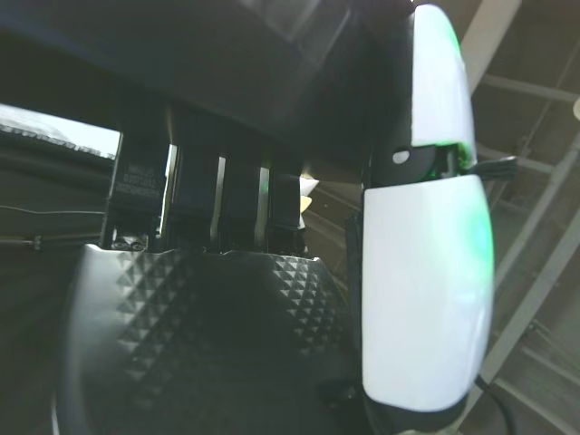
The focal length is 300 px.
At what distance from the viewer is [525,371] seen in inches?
81.55

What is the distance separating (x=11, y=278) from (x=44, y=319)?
8.0 centimetres

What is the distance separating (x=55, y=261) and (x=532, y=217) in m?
2.226

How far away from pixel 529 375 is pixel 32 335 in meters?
2.710

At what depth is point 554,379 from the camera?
1.994m

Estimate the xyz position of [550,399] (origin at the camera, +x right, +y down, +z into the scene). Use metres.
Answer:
(1.728, 1.103, 2.003)

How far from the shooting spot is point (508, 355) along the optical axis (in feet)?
6.921

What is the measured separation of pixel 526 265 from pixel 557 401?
967mm

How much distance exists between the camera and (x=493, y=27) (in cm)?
174.9

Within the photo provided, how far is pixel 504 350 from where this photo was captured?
6.675ft

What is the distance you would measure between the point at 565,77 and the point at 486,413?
241.2cm

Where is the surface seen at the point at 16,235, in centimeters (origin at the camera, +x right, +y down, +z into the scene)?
(-45.3, -0.6, 46.8)

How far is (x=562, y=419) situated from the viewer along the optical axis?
6.447 feet

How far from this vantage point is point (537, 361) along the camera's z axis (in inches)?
80.08

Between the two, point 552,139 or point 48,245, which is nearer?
point 48,245

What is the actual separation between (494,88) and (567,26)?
2.495 feet

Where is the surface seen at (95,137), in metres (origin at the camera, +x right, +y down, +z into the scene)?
(-0.258, -0.129, 0.375)

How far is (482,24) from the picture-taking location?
1765mm

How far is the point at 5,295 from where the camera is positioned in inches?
17.13
